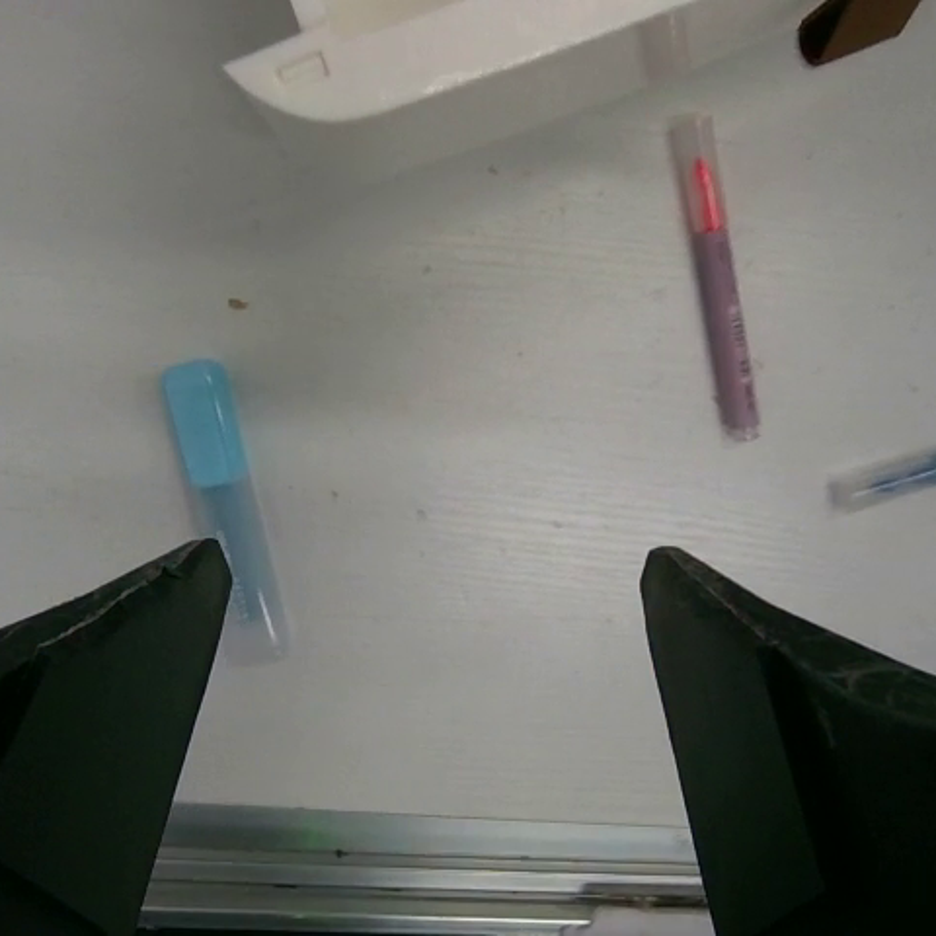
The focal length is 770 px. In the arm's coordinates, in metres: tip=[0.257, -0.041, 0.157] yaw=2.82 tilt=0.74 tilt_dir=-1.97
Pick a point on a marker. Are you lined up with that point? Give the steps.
Marker: pixel (917, 472)
Where the gripper would land if it went straight down: (422, 464)
Offset right in the picture ≈ 0.194 m
Offset up in the picture ≈ -0.005 m
Picture right, in the arm's axes = (cos(yaw), sin(yaw)) = (cos(2.82), sin(2.82)) = (-0.949, 0.316)
Picture up, in the arm's axes = (-sin(yaw), cos(yaw)) = (-0.316, -0.949)
Move = offset right * picture right + offset up * picture up = 0.194 * (-0.949, 0.316) + (-0.005) * (-0.316, -0.949) = (-0.183, 0.066) m
New position = tip + move = (0.257, -0.041) + (-0.183, 0.066) = (0.074, 0.025) m
Length of the move = sqrt((-0.183)^2 + 0.066^2) = 0.195 m
Lined up (within 0.02 m)? 0.195 >= 0.02, so no
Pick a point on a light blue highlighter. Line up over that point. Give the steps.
Light blue highlighter: pixel (203, 414)
Where the gripper would land if it went straight down: (422, 464)
Offset right in the picture ≈ -0.077 m
Offset up in the picture ≈ 0.021 m
Picture right, in the arm's axes = (cos(yaw), sin(yaw)) = (cos(2.82), sin(2.82)) = (-0.949, 0.316)
Picture up, in the arm's axes = (-sin(yaw), cos(yaw)) = (-0.316, -0.949)
Move = offset right * picture right + offset up * picture up = -0.077 * (-0.949, 0.316) + 0.021 * (-0.316, -0.949) = (0.066, -0.044) m
New position = tip + move = (0.257, -0.041) + (0.066, -0.044) = (0.323, -0.085) m
Length of the move = sqrt(0.066^2 + (-0.044)^2) = 0.079 m
Lined up before moving (within 0.02 m)? 0.079 >= 0.02, so no
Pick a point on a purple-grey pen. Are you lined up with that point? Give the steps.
Purple-grey pen: pixel (693, 141)
Where the gripper would land if it went straight down: (422, 464)
Offset right in the picture ≈ 0.098 m
Offset up in the picture ≈ 0.117 m
Picture right, in the arm's axes = (cos(yaw), sin(yaw)) = (cos(2.82), sin(2.82)) = (-0.949, 0.316)
Picture up, in the arm's axes = (-sin(yaw), cos(yaw)) = (-0.316, -0.949)
Move = offset right * picture right + offset up * picture up = 0.098 * (-0.949, 0.316) + 0.117 * (-0.316, -0.949) = (-0.130, -0.080) m
New position = tip + move = (0.257, -0.041) + (-0.130, -0.080) = (0.127, -0.121) m
Length of the move = sqrt((-0.130)^2 + (-0.080)^2) = 0.153 m
Lined up (within 0.02 m)? 0.153 >= 0.02, so no
